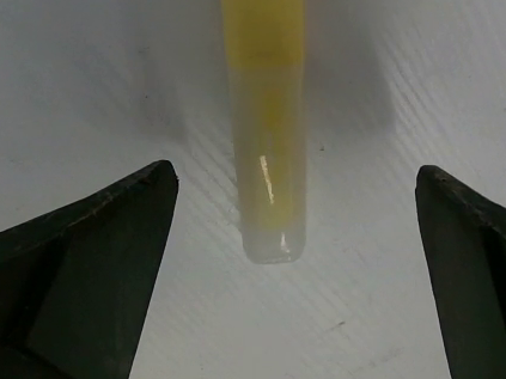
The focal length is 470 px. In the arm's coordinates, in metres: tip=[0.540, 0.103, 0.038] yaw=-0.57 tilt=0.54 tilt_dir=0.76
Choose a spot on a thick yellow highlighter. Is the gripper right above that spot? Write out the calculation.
Thick yellow highlighter: pixel (261, 141)
Going straight down, the gripper lands at: (289, 156)
Gap right in the image ≈ -0.010 m
Gap up in the image ≈ 0.006 m
Image right, in the arm's axes = (cos(yaw), sin(yaw)) = (cos(-0.57), sin(-0.57)) = (0.842, -0.540)
Image up, in the arm's axes = (-sin(yaw), cos(yaw)) = (0.540, 0.842)
Move = gap right · image right + gap up · image up = -0.010 · (0.842, -0.540) + 0.006 · (0.540, 0.842) = (-0.005, 0.010) m
Target = tip + move = (0.540, 0.103) + (-0.005, 0.010) = (0.535, 0.113) m
Length of the move = √((-0.005)² + 0.010²) = 0.011 m
Lined up (within 0.02 m)? 0.011 < 0.02, so yes
